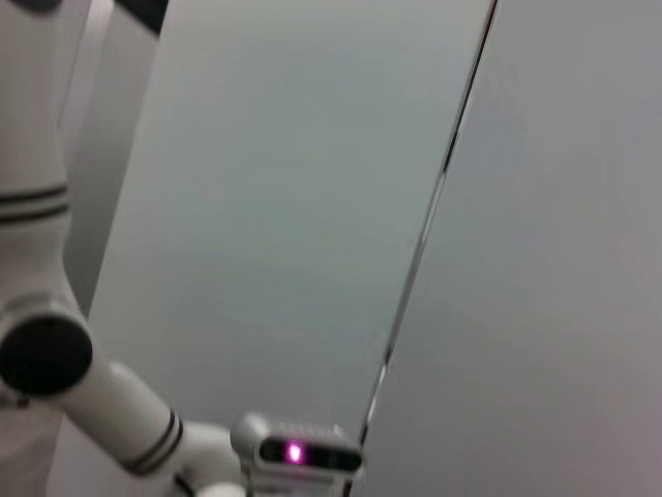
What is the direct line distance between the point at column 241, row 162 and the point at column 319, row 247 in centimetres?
13.9 cm.
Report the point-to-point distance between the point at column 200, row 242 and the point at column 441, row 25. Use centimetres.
37.5 cm.
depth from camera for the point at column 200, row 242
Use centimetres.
75.8 cm.
